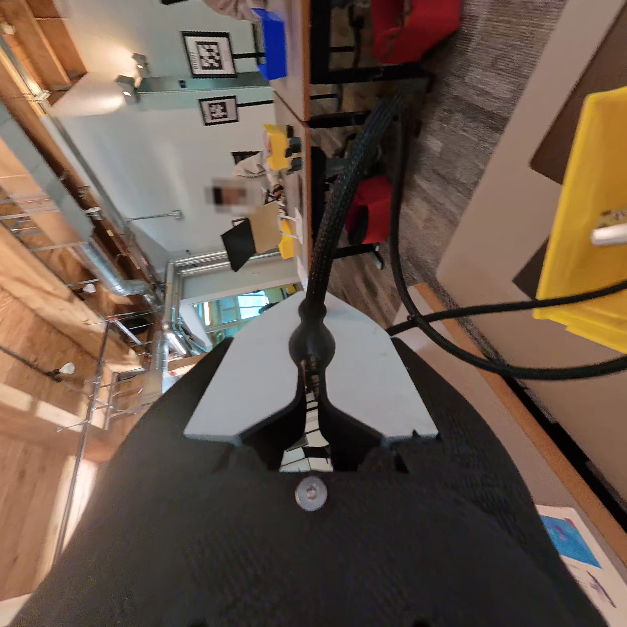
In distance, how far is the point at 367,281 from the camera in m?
2.72

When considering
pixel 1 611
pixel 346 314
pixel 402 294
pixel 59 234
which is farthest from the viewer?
pixel 59 234

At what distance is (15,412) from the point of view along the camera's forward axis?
208.0 cm

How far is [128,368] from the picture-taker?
12.921 ft

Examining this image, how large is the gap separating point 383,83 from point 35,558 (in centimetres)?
466.6

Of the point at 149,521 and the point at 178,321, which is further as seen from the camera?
the point at 178,321

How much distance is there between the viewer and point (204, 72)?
5.942ft

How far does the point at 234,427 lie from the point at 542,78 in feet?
1.72

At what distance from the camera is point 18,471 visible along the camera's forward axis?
7.571ft

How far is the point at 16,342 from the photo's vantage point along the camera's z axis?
255.8 cm

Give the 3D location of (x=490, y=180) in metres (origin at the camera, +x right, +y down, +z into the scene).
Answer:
(0.291, -0.219, 0.433)

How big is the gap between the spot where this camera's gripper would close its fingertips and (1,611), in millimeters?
3044

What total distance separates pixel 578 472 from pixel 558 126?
1.638ft

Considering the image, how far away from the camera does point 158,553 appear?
0.139 ft

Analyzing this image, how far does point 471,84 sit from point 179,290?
4.77 m

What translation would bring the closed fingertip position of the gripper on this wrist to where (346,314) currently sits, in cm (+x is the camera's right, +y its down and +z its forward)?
(1.4, 1.0, -3.6)

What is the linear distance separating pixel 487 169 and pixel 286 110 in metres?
1.45

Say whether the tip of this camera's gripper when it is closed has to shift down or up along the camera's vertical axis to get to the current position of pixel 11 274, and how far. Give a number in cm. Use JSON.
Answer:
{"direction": "up", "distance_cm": 35.4}

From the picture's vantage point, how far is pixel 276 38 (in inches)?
47.86

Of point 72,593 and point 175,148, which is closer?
point 72,593

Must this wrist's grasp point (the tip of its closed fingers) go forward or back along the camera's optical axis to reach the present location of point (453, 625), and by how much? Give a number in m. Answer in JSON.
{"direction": "back", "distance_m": 0.108}

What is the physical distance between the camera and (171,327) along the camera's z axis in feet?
13.02

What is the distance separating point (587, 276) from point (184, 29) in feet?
22.69

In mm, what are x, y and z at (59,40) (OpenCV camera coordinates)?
(-4171, -4481, 4315)

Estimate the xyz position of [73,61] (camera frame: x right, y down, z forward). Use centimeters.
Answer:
(-412.5, -433.3, 452.4)

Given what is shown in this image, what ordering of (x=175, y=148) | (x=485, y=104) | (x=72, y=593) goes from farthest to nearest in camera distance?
(x=175, y=148) → (x=485, y=104) → (x=72, y=593)

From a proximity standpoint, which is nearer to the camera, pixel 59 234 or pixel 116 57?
pixel 59 234
